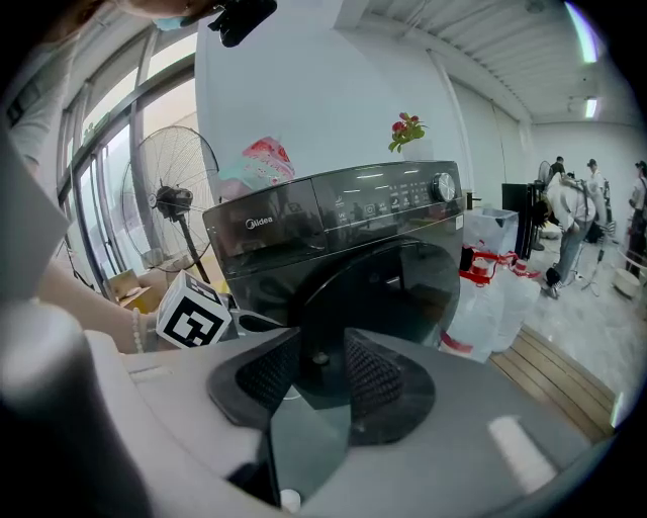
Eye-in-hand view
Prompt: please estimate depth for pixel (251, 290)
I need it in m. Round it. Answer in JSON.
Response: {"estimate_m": 0.28}

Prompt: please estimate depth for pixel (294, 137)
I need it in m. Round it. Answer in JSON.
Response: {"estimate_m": 0.80}

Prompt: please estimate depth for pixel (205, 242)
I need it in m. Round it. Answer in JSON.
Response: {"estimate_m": 0.75}

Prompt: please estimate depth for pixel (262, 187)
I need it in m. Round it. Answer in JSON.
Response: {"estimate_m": 0.28}

